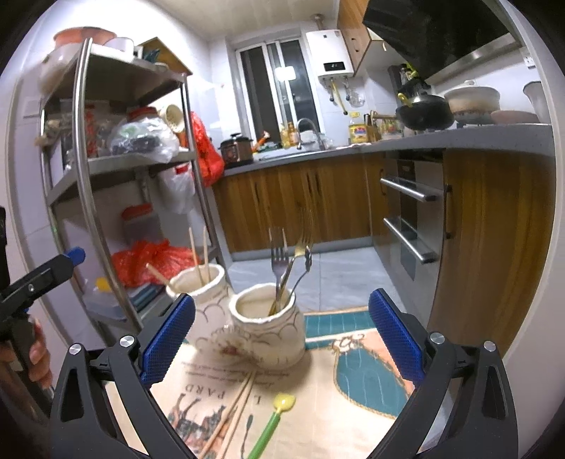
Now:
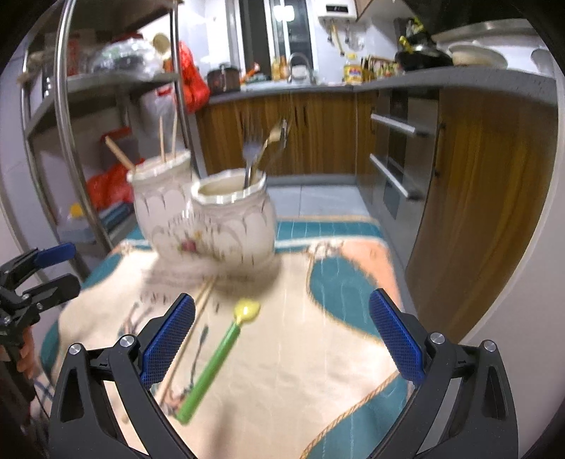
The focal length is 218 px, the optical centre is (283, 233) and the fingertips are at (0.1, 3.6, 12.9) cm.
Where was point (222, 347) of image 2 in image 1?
[266, 432]
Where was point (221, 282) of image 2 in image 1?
[260, 378]
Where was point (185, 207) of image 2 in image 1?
[226, 322]
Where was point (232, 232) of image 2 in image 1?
[269, 342]
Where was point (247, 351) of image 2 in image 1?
[286, 433]
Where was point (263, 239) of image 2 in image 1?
[295, 344]
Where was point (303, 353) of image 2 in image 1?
[332, 432]
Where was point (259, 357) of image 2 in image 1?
[296, 437]
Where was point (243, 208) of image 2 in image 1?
[278, 324]
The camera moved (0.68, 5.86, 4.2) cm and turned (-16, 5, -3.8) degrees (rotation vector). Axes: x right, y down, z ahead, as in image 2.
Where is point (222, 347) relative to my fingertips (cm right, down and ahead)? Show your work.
Same point in image 1: (266, 432)
Lens distortion: large, but it mostly cancels out here
With the camera's turn undone = (266, 432) rotated by (16, -5, 3.8) degrees = (242, 341)
Disparity in x = 242 - 222 = 20 px
Pixels from centre = 242 - 283 = -41 px
Depth = (focal length * move right - pixels from centre * move ahead) / disparity = (218 * 0.68 - (-41) * 4.2) / 20 = (148.24 - (-172.2)) / 20 = 320.44 / 20 = 16.0 cm
Right of the camera ≈ -5.1 cm
Down from the camera ≈ 9.6 cm
From the fingertips = (right, down, depth) - fingertips = (-5.1, 9.6, 16.0) - (0.1, 3.6, 12.9) = (-5.2, 6.0, 3.1) cm
Is that point where the fingertips would close? no
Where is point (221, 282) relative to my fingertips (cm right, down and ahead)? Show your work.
Same point in image 1: (260, 378)
Lens distortion: too large to triangulate
Estimated depth ≈ 23.6 cm
Right of the camera ≈ -7.0 cm
Down from the camera ≈ 5.6 cm
From the fingertips = (right, down, depth) - fingertips = (-7.0, 5.6, 23.6) - (0.1, 3.6, 12.9) = (-7.1, 2.0, 10.7) cm
Is that point where the fingertips would close? no
